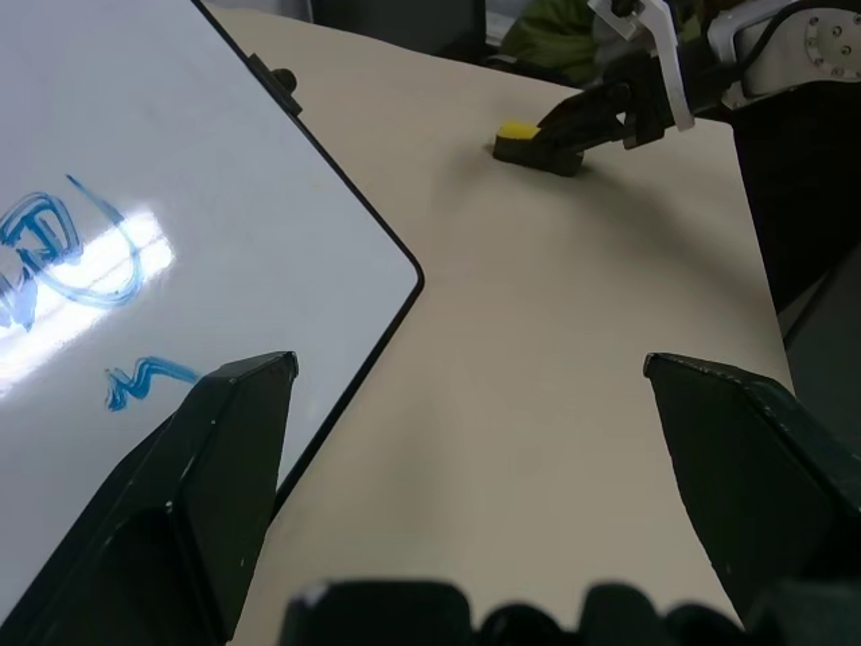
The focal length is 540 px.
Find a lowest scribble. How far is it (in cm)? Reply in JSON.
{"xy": [150, 377], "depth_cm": 16.5}
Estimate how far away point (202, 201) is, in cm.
20.1
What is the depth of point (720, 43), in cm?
32.8
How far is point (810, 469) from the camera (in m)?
0.062
